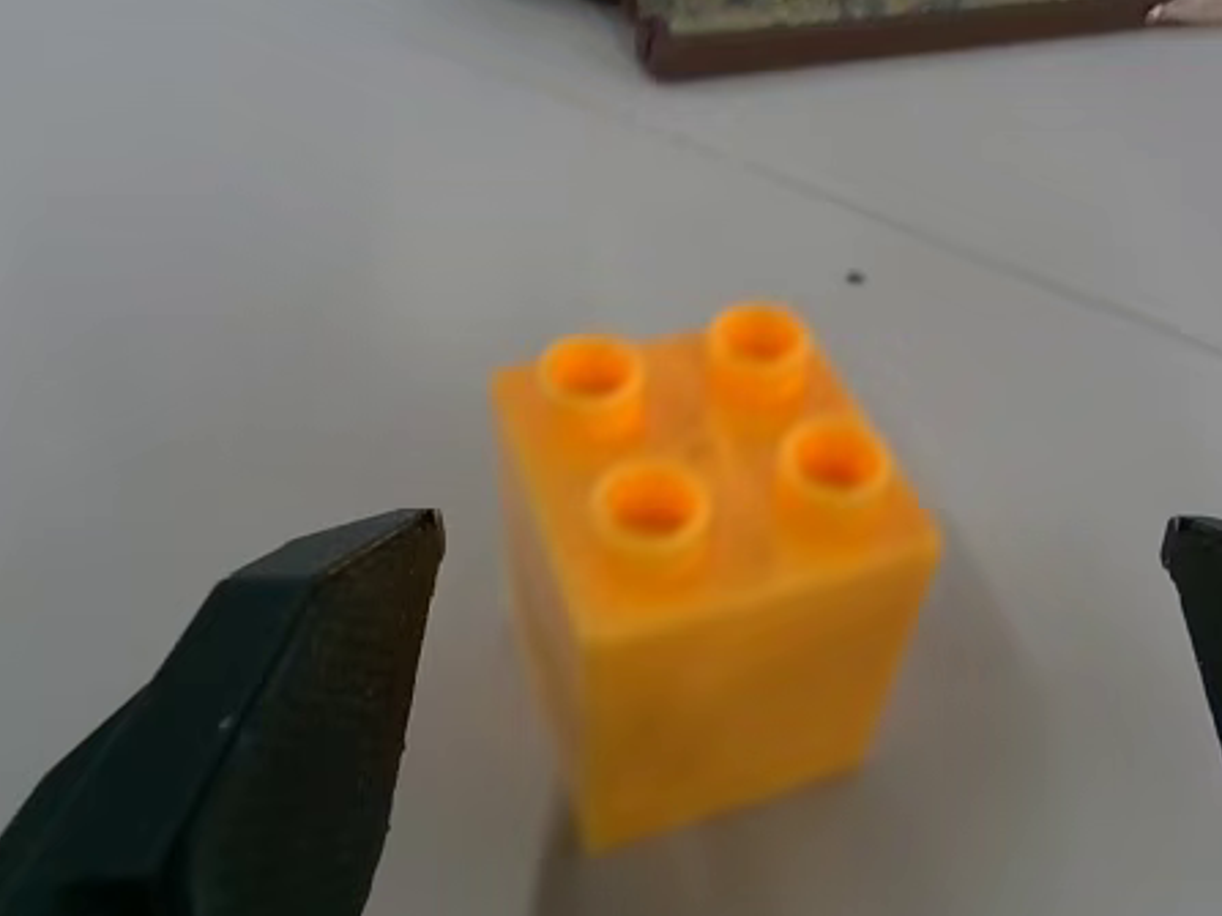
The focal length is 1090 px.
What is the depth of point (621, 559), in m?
0.093
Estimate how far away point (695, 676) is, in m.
0.098
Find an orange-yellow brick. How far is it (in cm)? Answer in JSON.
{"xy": [701, 575], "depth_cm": 9.5}
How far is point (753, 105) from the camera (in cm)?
23.5
